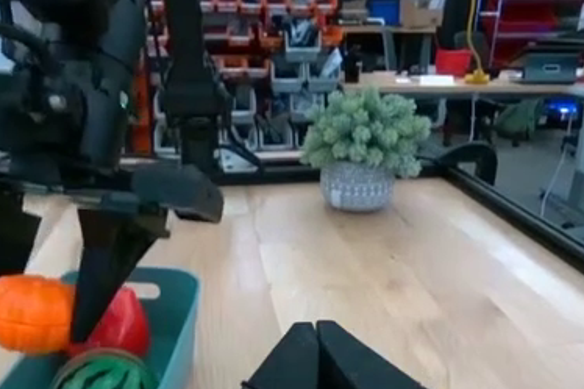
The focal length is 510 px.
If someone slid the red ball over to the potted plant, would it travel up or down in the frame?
up
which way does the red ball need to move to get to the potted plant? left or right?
right
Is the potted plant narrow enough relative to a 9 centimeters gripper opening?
no
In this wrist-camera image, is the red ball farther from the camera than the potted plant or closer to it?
closer
